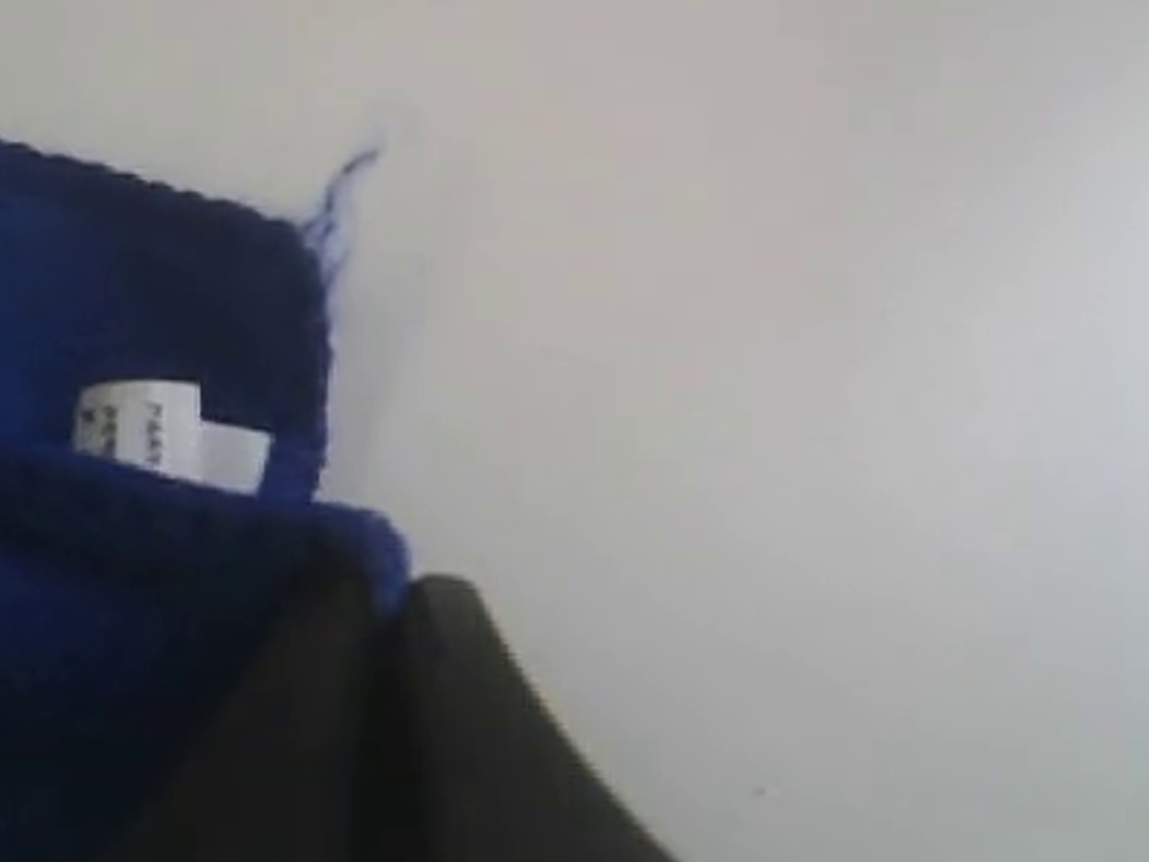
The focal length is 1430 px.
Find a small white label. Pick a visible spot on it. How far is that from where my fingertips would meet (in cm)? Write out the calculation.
Where the fingertips would meet: pixel (372, 687), depth ≈ 12.0 cm
Small white label: pixel (129, 422), depth ≈ 14.7 cm
Ahead = object depth - fingertip depth = 14.7 - 12.0 = 2.7 cm
Right of the fingertips ≈ -2.5 cm
Down from the fingertips ≈ -2.0 cm
Straight-line distance = √(ahead² + right² + down²) = √(2.7² + (-2.5)² + (-2.0)²) = 4.2 cm
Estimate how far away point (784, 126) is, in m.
0.18
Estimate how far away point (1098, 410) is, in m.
0.17
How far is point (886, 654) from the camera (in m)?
0.15
